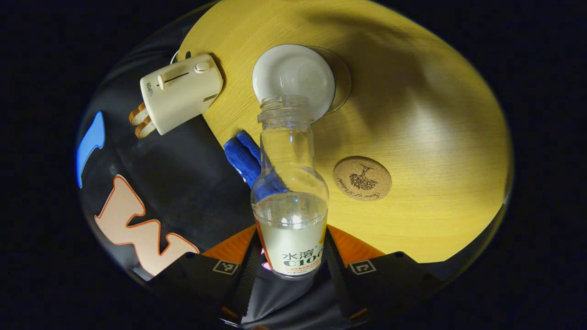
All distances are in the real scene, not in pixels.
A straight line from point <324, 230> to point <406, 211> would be 18 cm long.
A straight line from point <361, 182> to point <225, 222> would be 44 cm long.
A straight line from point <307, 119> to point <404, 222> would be 28 cm long.
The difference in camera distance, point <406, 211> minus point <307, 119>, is 9 cm.
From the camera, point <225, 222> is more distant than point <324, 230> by 32 cm.
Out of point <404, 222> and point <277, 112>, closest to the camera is point <277, 112>.
